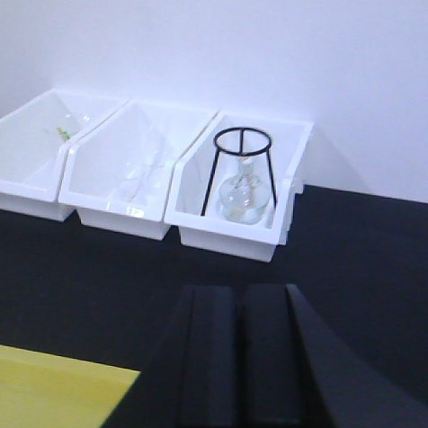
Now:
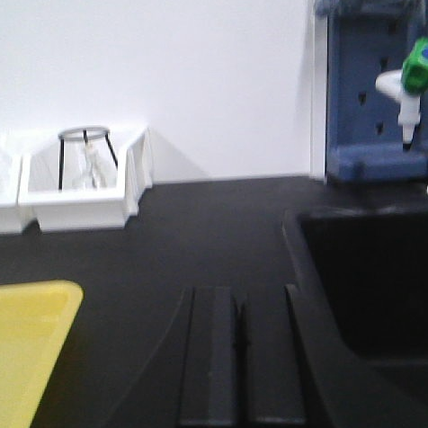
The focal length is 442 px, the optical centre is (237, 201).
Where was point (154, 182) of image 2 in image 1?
[305, 184]
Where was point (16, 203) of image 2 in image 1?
[162, 221]
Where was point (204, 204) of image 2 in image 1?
[364, 245]
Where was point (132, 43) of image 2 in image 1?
[317, 23]
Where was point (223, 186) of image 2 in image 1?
[388, 213]
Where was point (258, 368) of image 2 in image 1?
on the gripper
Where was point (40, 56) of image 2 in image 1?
[203, 24]
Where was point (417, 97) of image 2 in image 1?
out of view
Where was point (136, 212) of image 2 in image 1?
[284, 241]
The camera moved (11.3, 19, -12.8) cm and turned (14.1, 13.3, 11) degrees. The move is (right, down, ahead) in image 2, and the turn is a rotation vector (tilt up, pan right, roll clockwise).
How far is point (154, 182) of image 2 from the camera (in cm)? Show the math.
Same point in image 1: (305, 184)
Lens distortion: small
Corrected for the turn = (305, 184) rotated by (-14.1, -13.3, -11) degrees = (208, 291)
Parallax in y = 291 - 182 = 109 px
Pixels from centre = 291 - 201 = 90 px
Depth = (focal length * move down - pixels from centre * move ahead) / parallax = (442 * 19 - 90 * (-12.8)) / 109 = (8398 - (-1152)) / 109 = 9550 / 109 = 87.6 cm
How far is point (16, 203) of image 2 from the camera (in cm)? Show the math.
Same point in image 1: (162, 221)
Lens distortion: small
Corrected for the turn = (162, 221) rotated by (-14.1, -13.3, -11) degrees = (61, 366)
Parallax in y = 366 - 203 = 163 px
Pixels from centre = 366 - 201 = 165 px
Depth = (focal length * move down - pixels from centre * move ahead) / parallax = (442 * 19 - 165 * (-12.8)) / 163 = (8398 - (-2112)) / 163 = 10510 / 163 = 64.5 cm
